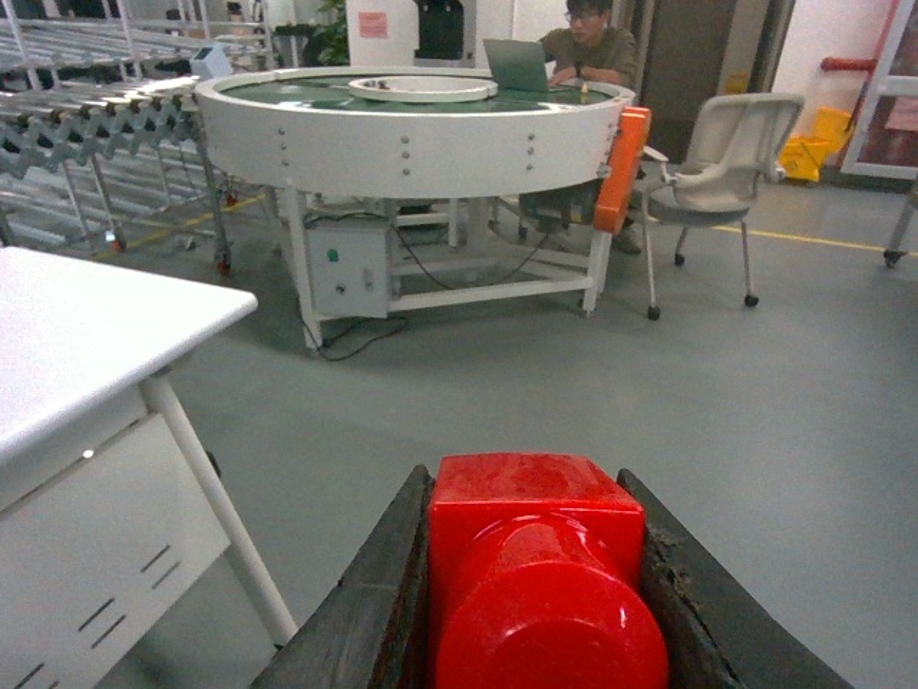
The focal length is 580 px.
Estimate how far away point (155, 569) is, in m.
0.80
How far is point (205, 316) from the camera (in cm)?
71.4
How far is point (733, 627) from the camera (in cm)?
6.4
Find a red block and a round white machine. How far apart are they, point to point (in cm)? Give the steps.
Red block: pixel (537, 537), depth: about 7.6 cm
Round white machine: pixel (301, 129), depth: about 166.0 cm
Difference across the image: about 83.7 cm
Depth difference = 166.0 - 7.6 = 158.4 cm
Distance = sqrt(difference across the image^2 + depth difference^2) = sqrt(83.7^2 + 158.4^2) = 179.2 cm
